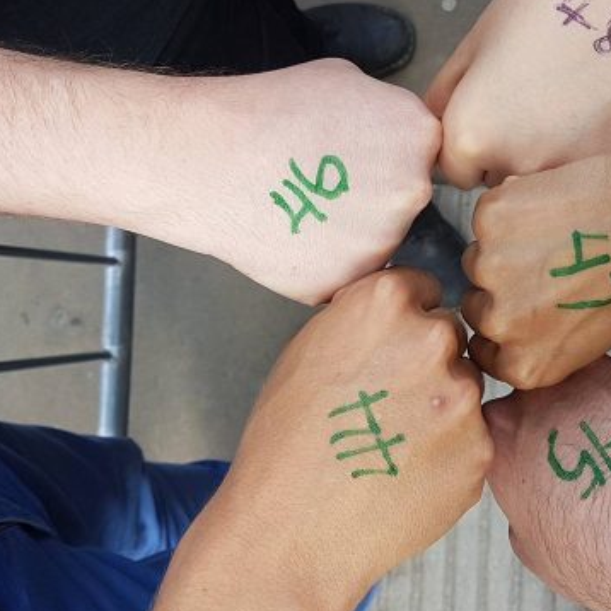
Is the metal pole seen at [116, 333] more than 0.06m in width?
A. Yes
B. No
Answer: B.
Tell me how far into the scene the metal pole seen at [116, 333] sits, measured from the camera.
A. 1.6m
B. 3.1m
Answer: A.
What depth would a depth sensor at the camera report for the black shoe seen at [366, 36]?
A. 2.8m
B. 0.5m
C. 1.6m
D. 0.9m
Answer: C.
